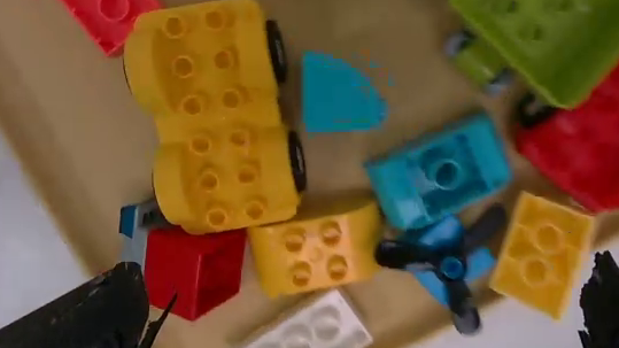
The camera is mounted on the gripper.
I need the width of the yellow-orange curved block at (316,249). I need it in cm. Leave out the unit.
4.1
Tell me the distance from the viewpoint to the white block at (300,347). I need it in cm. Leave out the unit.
21.4
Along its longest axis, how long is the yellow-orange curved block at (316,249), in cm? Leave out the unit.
5.8
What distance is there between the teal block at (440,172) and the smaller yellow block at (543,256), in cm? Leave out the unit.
5.9
